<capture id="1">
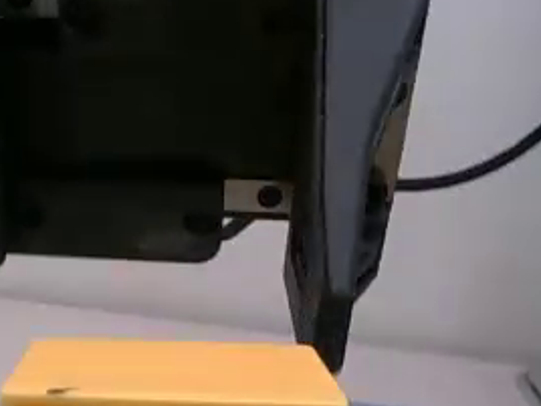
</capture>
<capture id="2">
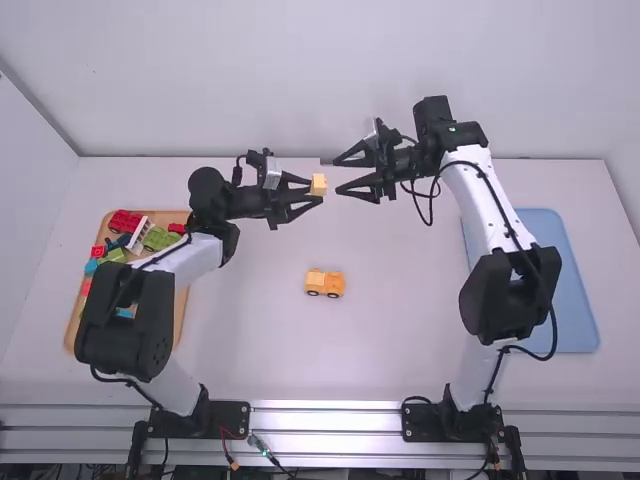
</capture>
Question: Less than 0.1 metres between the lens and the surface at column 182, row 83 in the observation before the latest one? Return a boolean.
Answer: false

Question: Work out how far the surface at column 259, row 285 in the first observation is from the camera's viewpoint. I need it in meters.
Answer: roughly 0.939 metres

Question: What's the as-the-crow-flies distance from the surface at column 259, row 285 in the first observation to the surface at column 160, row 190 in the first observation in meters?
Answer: roughly 0.765 metres

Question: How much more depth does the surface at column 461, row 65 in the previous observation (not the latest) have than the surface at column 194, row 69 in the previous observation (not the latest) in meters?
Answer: roughly 0.697 metres

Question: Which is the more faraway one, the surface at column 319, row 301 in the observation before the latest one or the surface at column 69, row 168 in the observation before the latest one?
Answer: the surface at column 69, row 168 in the observation before the latest one

